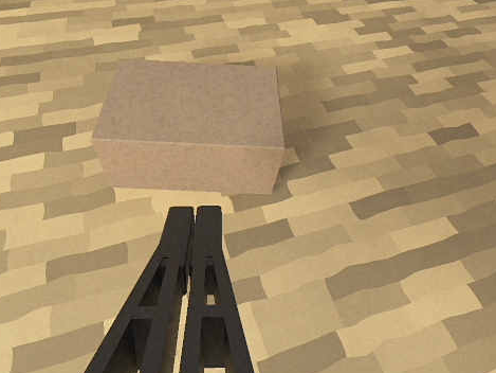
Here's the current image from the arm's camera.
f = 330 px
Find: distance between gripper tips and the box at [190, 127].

approximately 81 millimeters

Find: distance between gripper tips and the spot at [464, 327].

approximately 177 millimeters

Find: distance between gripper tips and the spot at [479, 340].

approximately 183 millimeters

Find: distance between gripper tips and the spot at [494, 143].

approximately 279 millimeters

